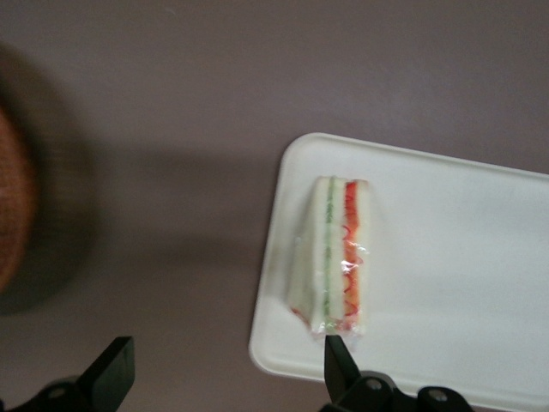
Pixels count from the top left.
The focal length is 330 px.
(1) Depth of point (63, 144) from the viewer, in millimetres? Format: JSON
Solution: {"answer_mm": 328}
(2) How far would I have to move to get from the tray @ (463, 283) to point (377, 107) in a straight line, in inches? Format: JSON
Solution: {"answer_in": 8.2}
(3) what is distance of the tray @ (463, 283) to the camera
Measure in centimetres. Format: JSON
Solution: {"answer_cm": 35.4}
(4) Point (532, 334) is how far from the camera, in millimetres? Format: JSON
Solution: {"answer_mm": 366}
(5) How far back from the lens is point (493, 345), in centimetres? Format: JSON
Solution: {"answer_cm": 37.0}
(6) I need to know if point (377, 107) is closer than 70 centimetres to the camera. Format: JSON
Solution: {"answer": true}
